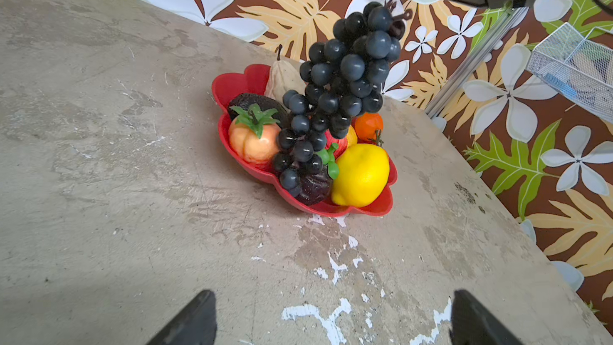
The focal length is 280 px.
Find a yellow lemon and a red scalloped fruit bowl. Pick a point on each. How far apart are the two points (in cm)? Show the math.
Yellow lemon: at (362, 178), depth ≈ 31.2 cm
Red scalloped fruit bowl: at (232, 83), depth ≈ 33.6 cm
Gap in the image plane ≈ 18.6 cm
Depth gap = 33.6 - 31.2 = 2.4 cm
Straight-line distance = √(gap in the image plane² + depth gap²) = √(18.6² + 2.4²) = 18.8 cm
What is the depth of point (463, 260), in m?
0.427
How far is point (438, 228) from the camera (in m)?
0.452
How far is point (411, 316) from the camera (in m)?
0.298
